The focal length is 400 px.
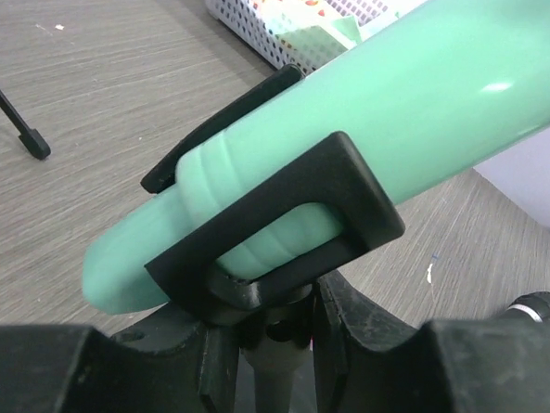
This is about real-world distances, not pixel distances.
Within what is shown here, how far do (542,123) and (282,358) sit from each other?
83 mm

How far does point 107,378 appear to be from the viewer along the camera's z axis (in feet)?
0.129

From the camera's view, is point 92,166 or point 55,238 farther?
point 92,166

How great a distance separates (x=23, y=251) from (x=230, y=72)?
321 millimetres

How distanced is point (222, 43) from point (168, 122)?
0.636ft

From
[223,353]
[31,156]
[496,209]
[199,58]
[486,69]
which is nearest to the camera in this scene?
[486,69]

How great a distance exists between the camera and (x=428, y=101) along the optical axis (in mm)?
68

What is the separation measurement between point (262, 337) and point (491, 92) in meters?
0.078

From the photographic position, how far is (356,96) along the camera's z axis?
71 mm

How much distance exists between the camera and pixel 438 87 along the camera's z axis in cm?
6.7

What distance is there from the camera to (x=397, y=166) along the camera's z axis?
0.073 meters

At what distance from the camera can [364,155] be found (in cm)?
7.2

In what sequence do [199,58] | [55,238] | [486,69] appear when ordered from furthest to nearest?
[199,58]
[55,238]
[486,69]

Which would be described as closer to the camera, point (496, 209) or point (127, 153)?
point (127, 153)

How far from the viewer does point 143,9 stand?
0.496m

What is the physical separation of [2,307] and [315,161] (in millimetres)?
243

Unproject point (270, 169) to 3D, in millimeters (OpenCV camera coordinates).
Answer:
(-1, -7, 74)

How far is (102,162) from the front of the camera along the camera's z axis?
327mm

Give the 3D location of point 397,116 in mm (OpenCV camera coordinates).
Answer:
(21, -16, 69)

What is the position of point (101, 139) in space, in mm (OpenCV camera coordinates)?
(-146, -56, 342)

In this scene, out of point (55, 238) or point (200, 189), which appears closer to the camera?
point (200, 189)

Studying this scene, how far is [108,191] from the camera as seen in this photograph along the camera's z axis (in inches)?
12.29

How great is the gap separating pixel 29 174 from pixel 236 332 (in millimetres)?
259
